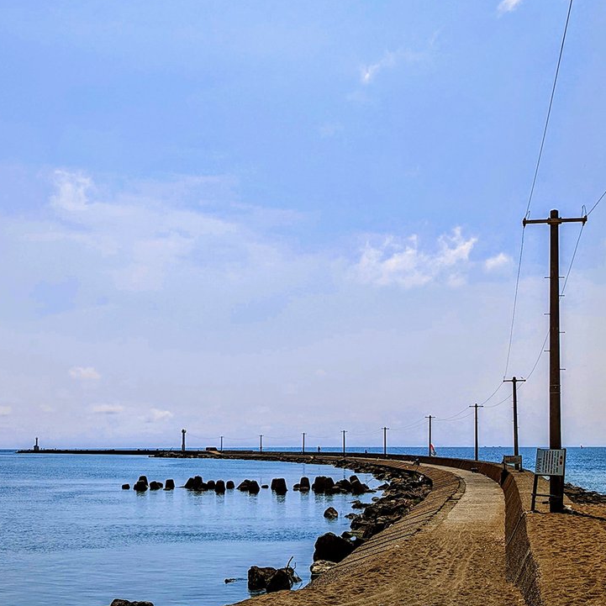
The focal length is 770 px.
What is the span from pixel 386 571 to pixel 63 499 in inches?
1741

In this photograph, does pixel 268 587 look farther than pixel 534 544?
Yes

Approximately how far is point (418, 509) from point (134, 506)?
26235 millimetres

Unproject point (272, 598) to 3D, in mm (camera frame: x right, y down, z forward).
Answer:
(-555, 5398, 13911)

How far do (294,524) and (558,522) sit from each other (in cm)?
1993

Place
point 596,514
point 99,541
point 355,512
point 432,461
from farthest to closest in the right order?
point 432,461, point 355,512, point 99,541, point 596,514

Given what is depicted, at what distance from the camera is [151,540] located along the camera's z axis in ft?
100

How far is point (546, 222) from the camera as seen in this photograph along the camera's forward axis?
22.4 metres

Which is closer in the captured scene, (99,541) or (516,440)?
(99,541)

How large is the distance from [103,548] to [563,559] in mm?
19330

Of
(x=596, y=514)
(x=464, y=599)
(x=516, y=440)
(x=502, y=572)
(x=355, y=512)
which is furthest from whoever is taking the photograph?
(x=516, y=440)

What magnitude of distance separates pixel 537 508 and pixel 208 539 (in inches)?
576

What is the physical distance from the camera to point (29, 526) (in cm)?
3591

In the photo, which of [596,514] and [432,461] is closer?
[596,514]

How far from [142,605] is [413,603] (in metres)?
6.97

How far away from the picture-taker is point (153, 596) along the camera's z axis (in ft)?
61.0

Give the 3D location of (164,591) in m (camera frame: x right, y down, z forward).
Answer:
(-3.51, 7.30, 19.20)

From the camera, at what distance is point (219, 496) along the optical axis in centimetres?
6064

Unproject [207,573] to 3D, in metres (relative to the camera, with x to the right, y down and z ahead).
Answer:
(-2.77, 7.83, 21.97)

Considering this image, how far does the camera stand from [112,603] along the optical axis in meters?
16.6

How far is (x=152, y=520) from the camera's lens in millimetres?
39787

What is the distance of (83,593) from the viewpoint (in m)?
19.2

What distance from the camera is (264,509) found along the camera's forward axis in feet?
153
